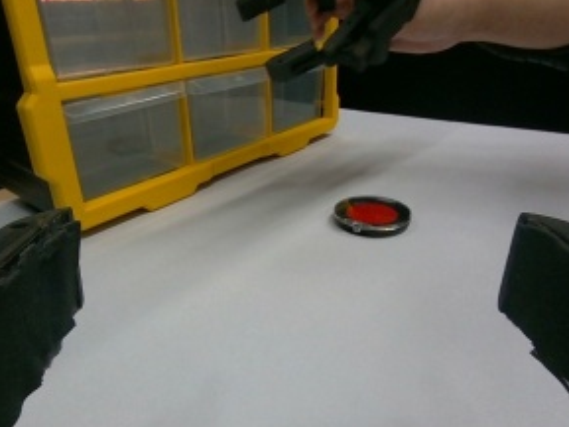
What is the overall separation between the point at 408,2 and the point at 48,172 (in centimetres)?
28.6

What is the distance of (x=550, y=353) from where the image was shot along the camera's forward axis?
8.3 centimetres

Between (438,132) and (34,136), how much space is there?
49.7 cm

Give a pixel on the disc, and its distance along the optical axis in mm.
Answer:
(371,213), 353 mm

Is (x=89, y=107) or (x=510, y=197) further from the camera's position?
(x=510, y=197)

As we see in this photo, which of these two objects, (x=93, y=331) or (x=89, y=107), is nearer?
(x=93, y=331)

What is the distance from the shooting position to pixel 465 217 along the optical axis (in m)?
0.361

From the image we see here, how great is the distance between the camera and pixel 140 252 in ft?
1.022

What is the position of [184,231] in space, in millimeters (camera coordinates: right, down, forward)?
(-82, 14, 344)

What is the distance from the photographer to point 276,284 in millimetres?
277

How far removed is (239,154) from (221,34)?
121 mm

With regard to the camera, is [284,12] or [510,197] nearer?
[510,197]

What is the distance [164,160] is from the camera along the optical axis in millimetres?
390

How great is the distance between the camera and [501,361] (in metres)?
0.218

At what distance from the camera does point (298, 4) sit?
1.605 feet

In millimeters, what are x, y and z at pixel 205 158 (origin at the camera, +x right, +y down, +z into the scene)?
(-80, -56, 428)

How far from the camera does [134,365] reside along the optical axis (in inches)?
8.30
